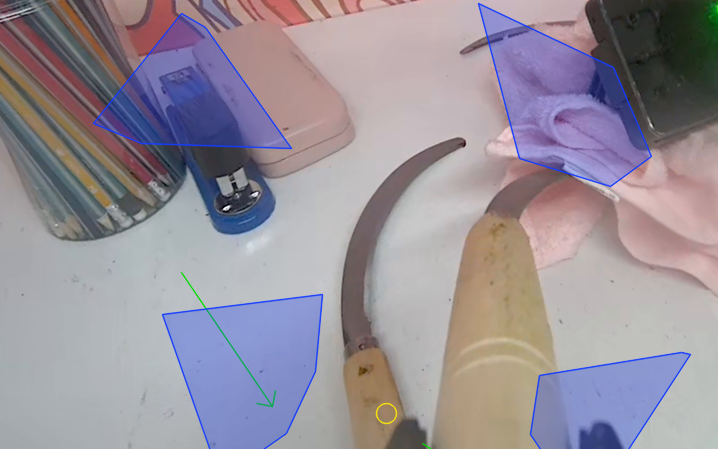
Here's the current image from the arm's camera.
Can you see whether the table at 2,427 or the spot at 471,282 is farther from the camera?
table at 2,427
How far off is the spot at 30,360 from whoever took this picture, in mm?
359
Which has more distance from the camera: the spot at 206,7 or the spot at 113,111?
spot at 206,7
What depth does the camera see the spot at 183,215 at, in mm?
410
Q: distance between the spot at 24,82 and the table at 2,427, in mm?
153
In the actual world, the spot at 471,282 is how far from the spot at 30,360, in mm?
302
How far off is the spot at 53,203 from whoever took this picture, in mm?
395
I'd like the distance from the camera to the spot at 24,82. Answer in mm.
344
